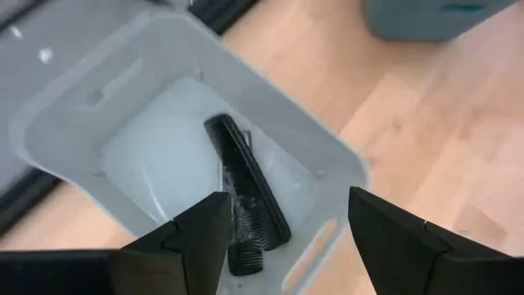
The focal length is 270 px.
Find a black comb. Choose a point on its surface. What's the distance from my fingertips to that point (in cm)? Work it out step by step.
Where the fingertips would meet: pixel (288, 196), depth ≈ 11.0 cm
Black comb: pixel (246, 179), depth ≈ 22.6 cm
Forward = object depth - fingertip depth = 22.6 - 11.0 = 11.6 cm
Right of the fingertips ≈ -2.5 cm
Down from the fingertips ≈ 0.6 cm
Total distance = √(forward² + right² + down²) = √(11.6² + (-2.5)² + 0.6²) = 11.9 cm
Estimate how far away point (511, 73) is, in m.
0.294
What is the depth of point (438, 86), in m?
0.282
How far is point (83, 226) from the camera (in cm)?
22.1
